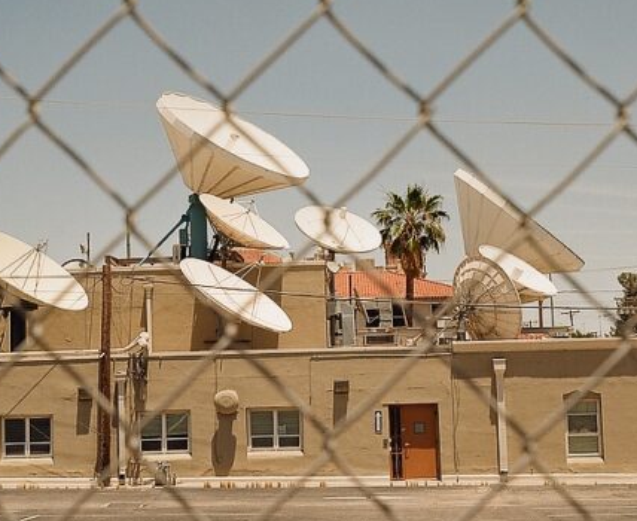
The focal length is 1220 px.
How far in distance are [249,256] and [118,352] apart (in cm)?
514

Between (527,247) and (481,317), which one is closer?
(527,247)

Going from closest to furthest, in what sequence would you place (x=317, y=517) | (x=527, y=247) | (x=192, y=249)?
(x=527, y=247), (x=317, y=517), (x=192, y=249)

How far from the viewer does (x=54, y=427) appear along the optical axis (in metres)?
36.8

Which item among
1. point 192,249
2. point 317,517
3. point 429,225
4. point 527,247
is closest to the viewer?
point 527,247

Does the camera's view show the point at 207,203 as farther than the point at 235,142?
Yes

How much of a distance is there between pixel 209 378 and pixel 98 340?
5456 millimetres

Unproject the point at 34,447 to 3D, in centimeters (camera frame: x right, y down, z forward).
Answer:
(-859, 563, 3702)

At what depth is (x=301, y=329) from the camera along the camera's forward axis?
129ft

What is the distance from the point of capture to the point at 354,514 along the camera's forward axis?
88.5ft

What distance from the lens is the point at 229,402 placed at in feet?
117

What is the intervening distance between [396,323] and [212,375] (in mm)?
14345

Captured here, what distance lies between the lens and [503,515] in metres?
26.9

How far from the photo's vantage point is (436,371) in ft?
117

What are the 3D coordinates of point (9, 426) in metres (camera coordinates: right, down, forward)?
(-9.37, 5.02, 37.03)

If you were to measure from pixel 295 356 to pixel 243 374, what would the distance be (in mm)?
1957

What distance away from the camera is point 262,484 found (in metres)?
35.4

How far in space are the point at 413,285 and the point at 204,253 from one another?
17.2m

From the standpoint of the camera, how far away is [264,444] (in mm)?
36533

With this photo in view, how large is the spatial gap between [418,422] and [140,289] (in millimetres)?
9582

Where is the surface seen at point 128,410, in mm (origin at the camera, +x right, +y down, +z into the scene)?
(-5715, 4477, 36814)

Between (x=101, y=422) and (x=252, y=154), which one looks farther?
(x=101, y=422)

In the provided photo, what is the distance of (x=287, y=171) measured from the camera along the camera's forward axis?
2.60m
